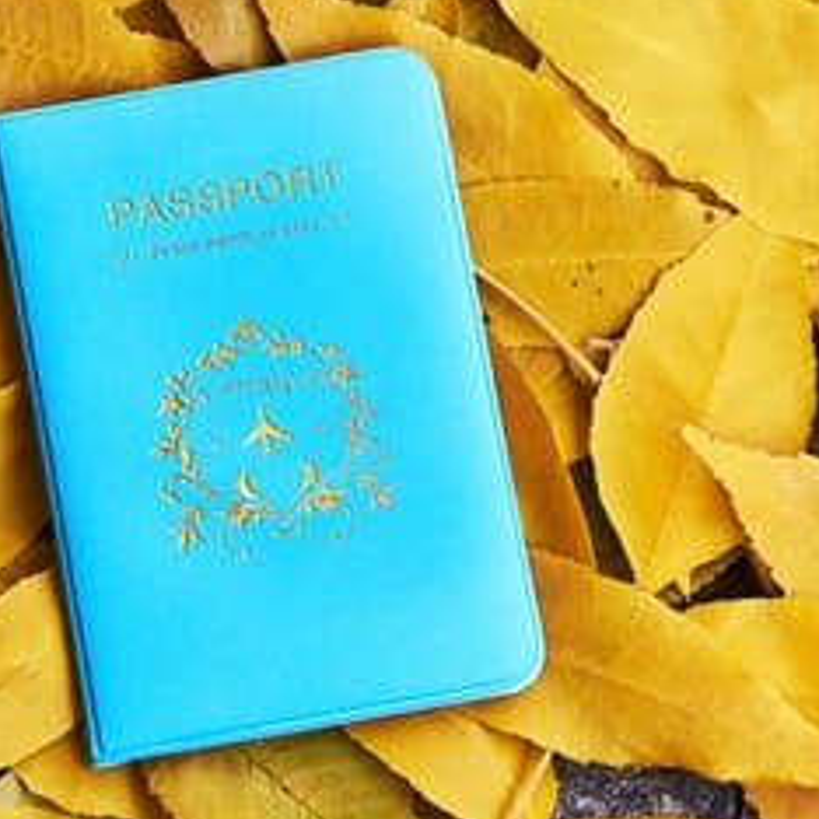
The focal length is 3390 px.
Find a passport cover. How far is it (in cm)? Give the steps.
Pixel: (260, 407)
Edge pixels: (204, 85), (323, 722)
Apparent span = sqrt((323 - 204)^2 + (722 - 85)^2) = 648 px
Actual span ≈ 13.8 cm
Depth = focal length * actual span / apparent span = 3390 * 13.8 / 648 = 72.2 cm
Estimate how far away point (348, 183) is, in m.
0.726
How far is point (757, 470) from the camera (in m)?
0.718
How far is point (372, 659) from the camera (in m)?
0.718
